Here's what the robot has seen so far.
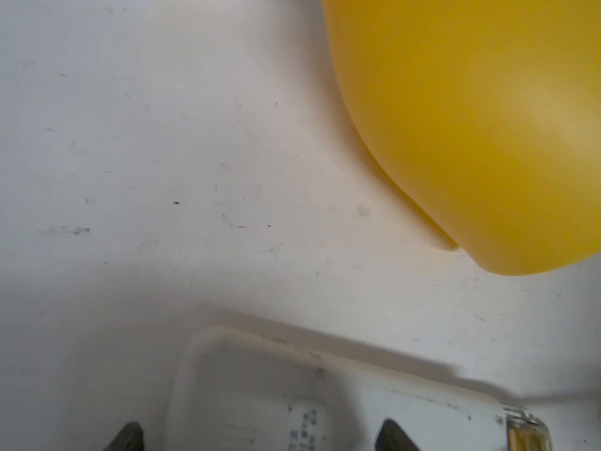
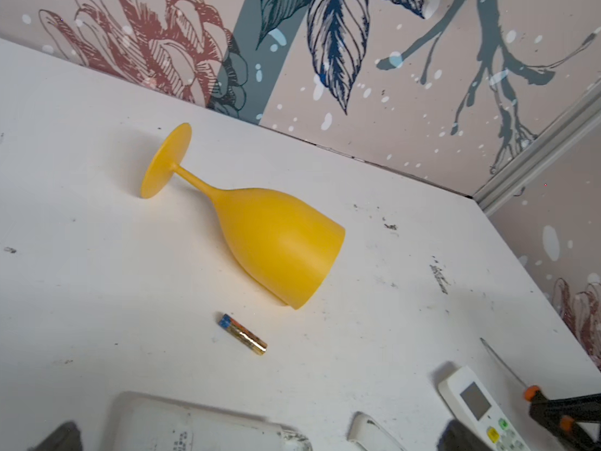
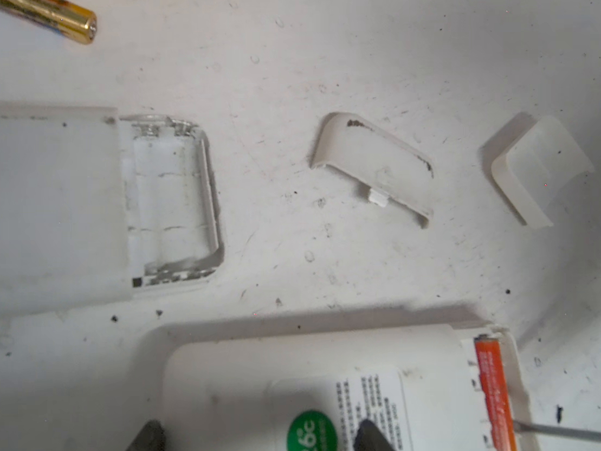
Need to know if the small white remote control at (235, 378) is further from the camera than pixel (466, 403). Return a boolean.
False

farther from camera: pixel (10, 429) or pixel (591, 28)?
I think pixel (591, 28).

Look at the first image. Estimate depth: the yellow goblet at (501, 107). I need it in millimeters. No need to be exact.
It's 101 mm away.

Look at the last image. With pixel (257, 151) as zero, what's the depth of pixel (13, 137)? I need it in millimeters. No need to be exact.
Close to -46 mm.

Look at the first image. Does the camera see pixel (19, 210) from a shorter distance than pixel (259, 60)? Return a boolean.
True

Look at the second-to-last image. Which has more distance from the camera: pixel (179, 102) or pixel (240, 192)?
The farther one is pixel (179, 102).

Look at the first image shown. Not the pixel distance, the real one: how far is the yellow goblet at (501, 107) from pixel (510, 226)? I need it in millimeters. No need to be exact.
Roughly 34 mm in a straight line.

